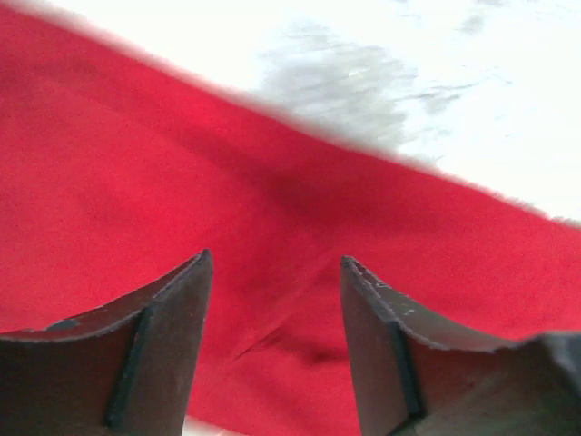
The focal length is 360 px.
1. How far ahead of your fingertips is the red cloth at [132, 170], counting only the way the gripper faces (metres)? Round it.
0.08
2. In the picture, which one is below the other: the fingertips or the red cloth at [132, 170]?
the fingertips
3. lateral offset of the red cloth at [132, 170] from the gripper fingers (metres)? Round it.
left by 0.09
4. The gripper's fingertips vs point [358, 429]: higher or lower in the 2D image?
higher
